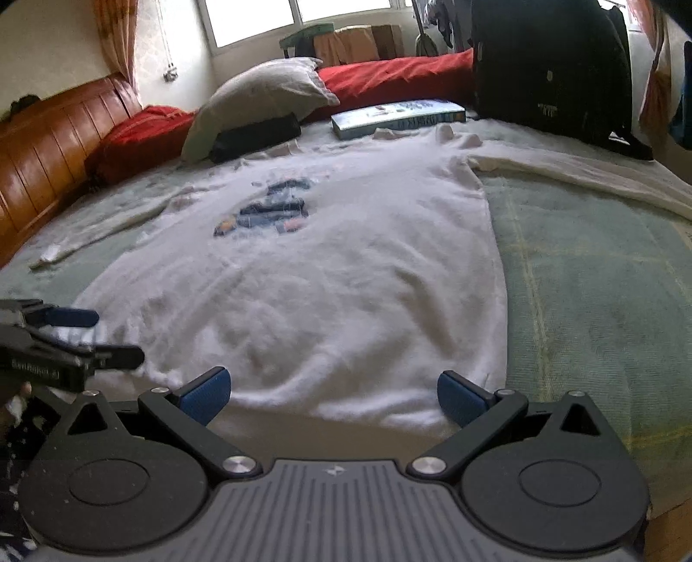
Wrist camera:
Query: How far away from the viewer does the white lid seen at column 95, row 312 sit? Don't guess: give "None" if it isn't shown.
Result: None
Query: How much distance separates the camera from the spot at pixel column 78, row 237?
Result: 49.5 centimeters
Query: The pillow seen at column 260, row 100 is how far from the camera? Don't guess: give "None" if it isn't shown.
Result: 68.1 centimeters
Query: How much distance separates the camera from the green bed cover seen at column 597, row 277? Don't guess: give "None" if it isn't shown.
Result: 17.2 centimeters
